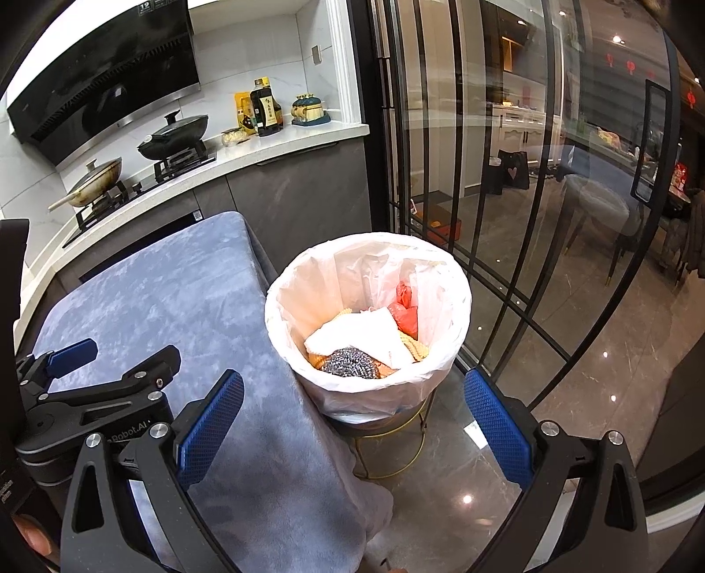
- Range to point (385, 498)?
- About 446 mm
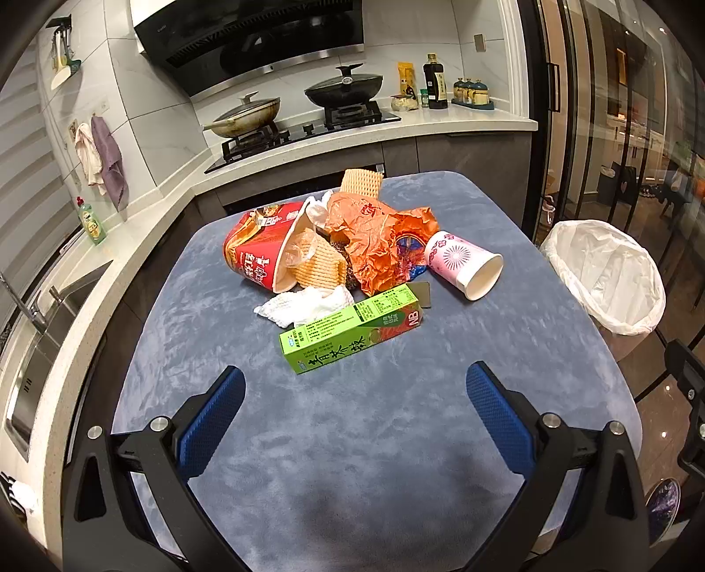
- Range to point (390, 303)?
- About 278 mm
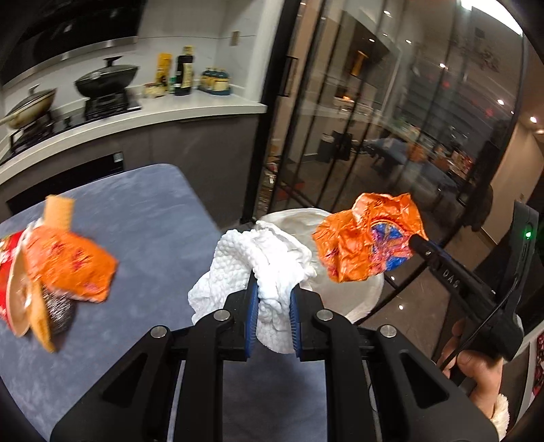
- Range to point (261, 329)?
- About 111 mm
